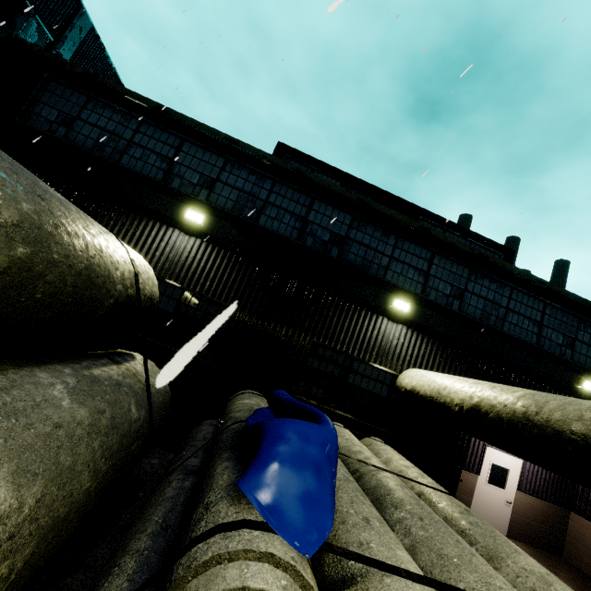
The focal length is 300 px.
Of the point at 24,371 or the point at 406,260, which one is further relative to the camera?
the point at 406,260

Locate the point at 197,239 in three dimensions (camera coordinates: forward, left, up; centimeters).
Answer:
(762, 254, 144)

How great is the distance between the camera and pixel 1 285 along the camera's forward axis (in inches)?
86.9

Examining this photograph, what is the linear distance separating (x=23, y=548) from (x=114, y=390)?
1.83 meters

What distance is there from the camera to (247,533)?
6.23 feet

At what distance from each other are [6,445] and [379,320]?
7.41 m

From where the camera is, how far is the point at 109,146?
777 cm

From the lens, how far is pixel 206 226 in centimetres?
770

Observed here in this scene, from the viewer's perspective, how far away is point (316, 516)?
88.2 inches

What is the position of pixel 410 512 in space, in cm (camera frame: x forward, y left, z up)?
(350, -136, -258)

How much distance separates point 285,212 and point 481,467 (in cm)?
1051

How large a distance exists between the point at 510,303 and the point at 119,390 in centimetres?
1014

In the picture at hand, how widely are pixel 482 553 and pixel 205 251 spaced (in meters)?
7.41

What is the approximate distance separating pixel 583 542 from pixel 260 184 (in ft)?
50.0

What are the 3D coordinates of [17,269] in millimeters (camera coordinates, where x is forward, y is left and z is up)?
(2305, 2171, 205)

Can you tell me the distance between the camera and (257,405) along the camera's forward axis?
559 cm

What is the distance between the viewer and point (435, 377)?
666 centimetres

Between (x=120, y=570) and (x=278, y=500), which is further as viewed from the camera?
(x=120, y=570)

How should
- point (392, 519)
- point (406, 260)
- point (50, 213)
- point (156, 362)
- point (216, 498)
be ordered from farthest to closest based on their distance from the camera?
point (406, 260) > point (156, 362) > point (392, 519) > point (50, 213) > point (216, 498)

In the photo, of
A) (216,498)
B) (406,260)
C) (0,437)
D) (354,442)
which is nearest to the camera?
(0,437)

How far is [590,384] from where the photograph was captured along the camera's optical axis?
852cm

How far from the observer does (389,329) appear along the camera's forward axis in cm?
805

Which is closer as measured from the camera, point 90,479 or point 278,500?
point 278,500
